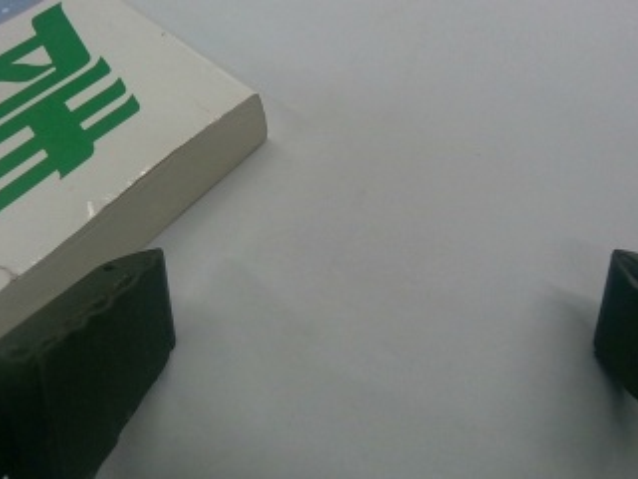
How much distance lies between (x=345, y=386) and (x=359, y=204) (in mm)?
45

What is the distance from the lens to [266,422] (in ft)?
0.293

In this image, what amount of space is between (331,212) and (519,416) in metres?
0.063

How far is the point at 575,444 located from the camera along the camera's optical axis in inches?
3.30

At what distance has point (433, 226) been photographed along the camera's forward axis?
4.26 inches

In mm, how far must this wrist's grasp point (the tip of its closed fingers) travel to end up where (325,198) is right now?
23

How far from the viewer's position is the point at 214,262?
107mm

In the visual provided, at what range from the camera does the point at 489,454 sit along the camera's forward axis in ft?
0.275

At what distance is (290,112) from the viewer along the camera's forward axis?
0.127 m

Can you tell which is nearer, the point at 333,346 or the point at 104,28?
the point at 333,346

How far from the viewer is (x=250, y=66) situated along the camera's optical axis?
137mm

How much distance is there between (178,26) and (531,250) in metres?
0.131

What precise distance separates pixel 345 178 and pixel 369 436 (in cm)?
6.3

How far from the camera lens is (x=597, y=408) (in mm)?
87

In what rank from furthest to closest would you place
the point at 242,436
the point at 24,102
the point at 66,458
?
1. the point at 24,102
2. the point at 242,436
3. the point at 66,458

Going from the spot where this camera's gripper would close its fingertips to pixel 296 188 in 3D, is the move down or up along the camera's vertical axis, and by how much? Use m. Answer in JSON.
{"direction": "up", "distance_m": 0.022}

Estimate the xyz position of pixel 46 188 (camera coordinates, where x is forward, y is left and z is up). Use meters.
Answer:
(0.096, 0.058, 0.011)

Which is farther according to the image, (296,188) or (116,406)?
(296,188)

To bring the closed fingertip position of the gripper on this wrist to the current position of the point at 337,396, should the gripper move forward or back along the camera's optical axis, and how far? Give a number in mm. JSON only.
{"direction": "back", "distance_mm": 21}

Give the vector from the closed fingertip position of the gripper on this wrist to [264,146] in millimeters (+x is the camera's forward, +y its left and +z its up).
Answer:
(11, 31, 34)

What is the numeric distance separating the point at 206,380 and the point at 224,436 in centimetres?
1.2

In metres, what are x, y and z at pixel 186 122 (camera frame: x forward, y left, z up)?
(0.103, 0.031, 0.027)

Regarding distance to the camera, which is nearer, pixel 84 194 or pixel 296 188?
pixel 84 194

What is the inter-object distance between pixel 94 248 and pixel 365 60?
9.5 cm

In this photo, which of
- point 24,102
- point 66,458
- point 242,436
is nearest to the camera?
point 66,458

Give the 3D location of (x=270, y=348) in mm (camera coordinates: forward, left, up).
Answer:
(96, 11, -24)

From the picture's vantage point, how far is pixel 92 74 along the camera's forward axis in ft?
0.367
